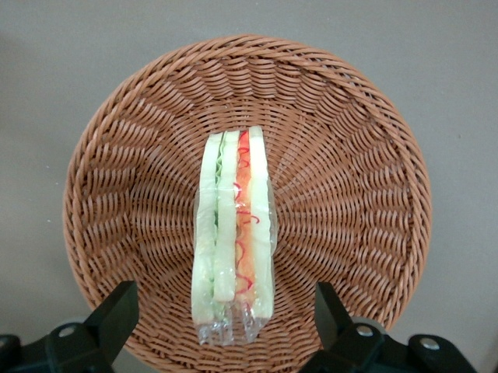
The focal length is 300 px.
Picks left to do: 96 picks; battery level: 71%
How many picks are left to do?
There are 96 picks left to do.
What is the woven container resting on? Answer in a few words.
A plain grey surface.
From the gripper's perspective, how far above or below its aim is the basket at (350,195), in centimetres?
up by 2.8
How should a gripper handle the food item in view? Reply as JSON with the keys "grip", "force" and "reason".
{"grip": "across its narrow width", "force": "gentle", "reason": "it is soft and could be squashed"}
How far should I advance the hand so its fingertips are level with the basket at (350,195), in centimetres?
12.1
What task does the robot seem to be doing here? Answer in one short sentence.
It seems to be picking up a wrapped sandwich from, or placing it in, a wicker basket.
